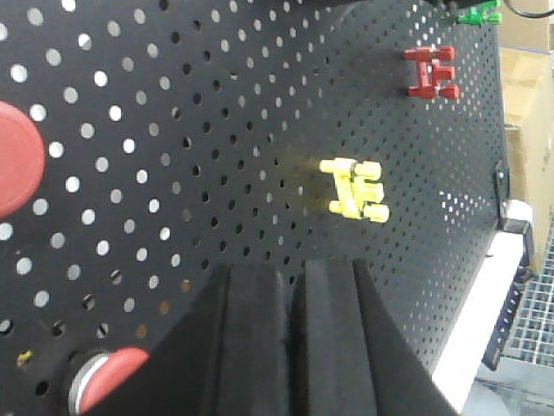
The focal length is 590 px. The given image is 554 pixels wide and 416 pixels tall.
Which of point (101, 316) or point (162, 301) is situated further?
point (162, 301)

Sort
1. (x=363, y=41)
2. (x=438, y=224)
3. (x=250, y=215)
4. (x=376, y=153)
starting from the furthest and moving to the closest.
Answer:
(x=438, y=224)
(x=376, y=153)
(x=363, y=41)
(x=250, y=215)

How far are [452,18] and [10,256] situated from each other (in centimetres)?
50.1

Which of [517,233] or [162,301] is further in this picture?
[517,233]

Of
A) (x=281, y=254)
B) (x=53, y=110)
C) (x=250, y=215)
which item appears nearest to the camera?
(x=53, y=110)

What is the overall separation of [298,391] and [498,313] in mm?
706

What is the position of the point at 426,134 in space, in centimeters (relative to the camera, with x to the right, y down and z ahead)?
(14.4, -7.1, 56.0)

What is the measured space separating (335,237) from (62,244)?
0.23 metres

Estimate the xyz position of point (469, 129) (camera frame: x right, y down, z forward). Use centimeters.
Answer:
(21.9, -8.9, 66.2)

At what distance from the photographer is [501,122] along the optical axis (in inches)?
29.55

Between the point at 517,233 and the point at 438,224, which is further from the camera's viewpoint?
the point at 517,233

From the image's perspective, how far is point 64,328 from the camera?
252 mm

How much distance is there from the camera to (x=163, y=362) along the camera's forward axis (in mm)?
78

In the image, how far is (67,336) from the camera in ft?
0.83

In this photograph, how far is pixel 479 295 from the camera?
2.358ft

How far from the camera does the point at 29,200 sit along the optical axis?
0.23 metres

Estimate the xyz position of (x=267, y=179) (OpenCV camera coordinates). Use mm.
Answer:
(-6, -17, 360)

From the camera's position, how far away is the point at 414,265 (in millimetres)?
565

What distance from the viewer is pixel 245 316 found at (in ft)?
0.29

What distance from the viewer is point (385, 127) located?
0.48 meters

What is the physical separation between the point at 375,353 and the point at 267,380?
0.02 meters

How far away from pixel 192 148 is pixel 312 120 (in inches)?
4.67

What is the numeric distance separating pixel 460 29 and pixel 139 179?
0.46 m
